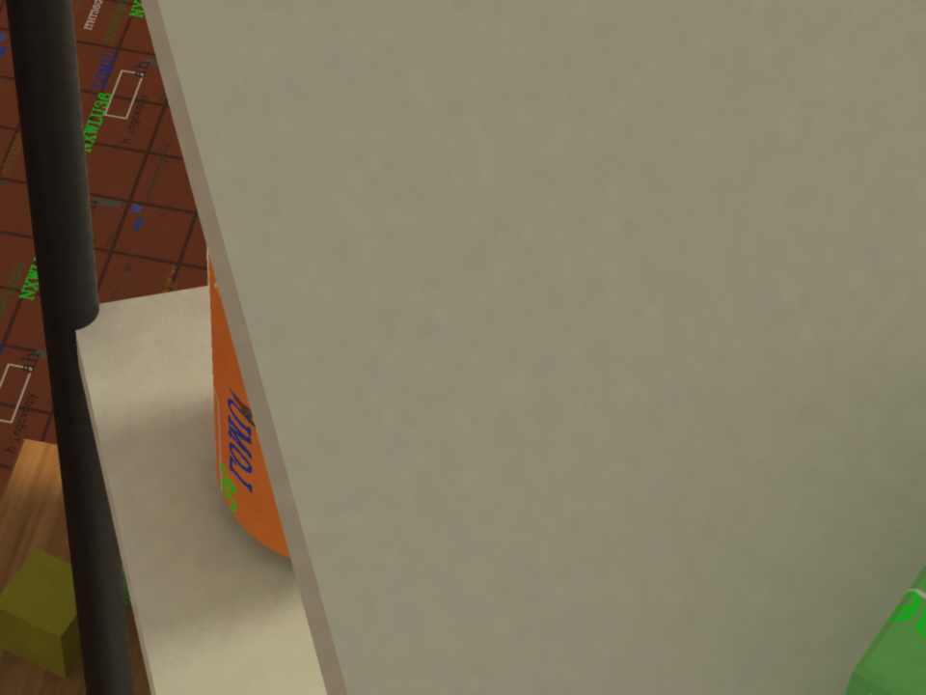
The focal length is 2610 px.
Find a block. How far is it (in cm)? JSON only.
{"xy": [41, 615], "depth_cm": 96.5}
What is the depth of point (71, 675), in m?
0.984
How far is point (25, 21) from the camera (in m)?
0.610
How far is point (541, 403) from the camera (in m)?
0.327
